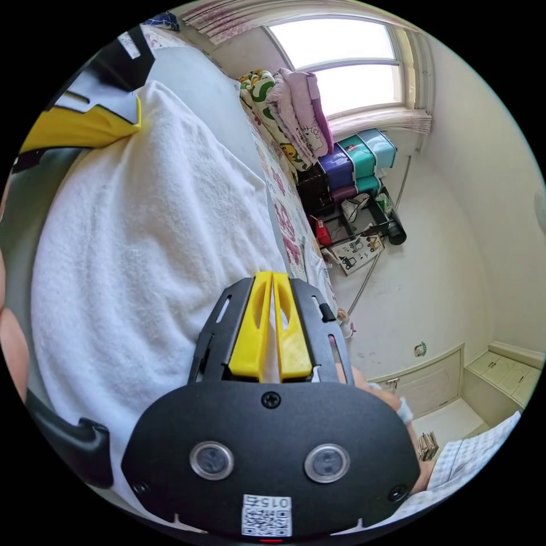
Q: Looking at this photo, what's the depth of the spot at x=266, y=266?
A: 43.4 cm
